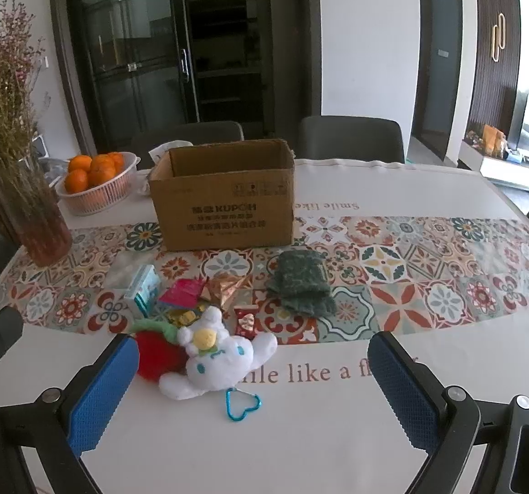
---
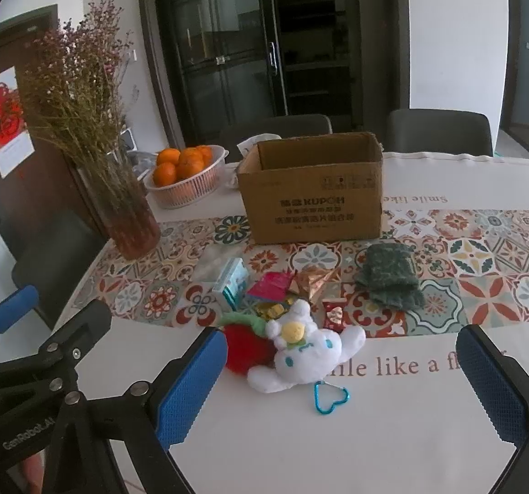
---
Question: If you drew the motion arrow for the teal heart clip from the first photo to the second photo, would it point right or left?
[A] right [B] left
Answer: A

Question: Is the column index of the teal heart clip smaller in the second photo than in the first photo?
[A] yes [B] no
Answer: B

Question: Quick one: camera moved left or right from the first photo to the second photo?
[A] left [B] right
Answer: A

